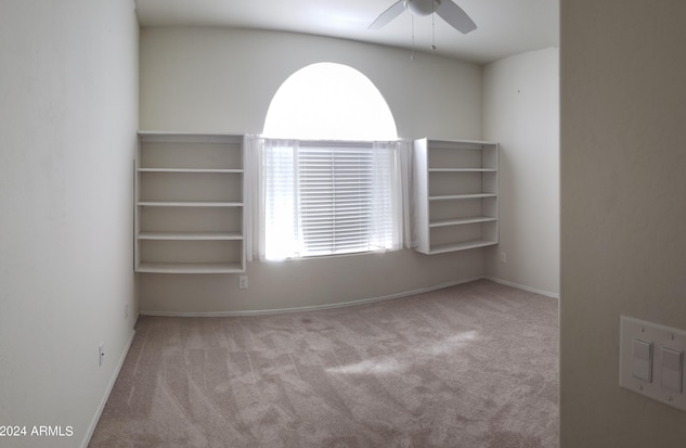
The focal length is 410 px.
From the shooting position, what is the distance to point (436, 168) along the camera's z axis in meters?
4.98

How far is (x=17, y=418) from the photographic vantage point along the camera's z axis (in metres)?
1.33

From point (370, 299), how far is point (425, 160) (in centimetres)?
170

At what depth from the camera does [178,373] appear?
2.83 meters

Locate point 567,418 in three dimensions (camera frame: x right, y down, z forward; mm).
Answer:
(401, 347, 729)

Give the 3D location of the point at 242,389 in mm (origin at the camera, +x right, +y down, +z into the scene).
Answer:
(-642, 1055, 2606)

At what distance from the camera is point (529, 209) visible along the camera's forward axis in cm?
505

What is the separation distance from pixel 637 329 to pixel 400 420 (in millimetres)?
1884

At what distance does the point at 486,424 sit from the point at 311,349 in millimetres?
1494

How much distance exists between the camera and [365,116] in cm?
486

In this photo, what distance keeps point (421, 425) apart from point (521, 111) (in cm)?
418

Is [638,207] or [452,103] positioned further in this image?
[452,103]

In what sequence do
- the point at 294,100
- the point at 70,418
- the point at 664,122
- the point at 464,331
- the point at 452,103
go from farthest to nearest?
the point at 452,103
the point at 294,100
the point at 464,331
the point at 70,418
the point at 664,122

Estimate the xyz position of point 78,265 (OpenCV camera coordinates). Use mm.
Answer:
(-1297, 202, 2013)

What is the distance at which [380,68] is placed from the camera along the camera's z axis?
4.70 meters

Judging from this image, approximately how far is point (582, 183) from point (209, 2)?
371cm

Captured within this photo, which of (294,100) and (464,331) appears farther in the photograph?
(294,100)

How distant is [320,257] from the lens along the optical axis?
14.5ft

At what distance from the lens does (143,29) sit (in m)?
3.92

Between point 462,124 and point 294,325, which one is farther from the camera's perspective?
point 462,124

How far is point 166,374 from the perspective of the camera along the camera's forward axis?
9.24 ft

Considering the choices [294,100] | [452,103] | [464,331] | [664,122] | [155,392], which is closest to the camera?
[664,122]

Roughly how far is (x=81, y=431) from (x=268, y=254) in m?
2.37
